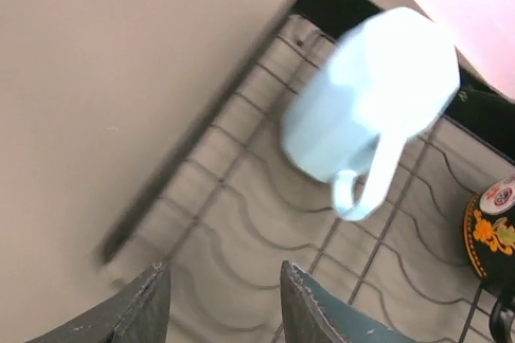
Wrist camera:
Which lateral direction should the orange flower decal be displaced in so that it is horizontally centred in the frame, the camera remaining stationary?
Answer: Left.
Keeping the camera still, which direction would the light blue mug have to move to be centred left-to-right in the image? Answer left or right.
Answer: Left.
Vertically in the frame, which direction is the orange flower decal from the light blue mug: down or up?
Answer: Down.
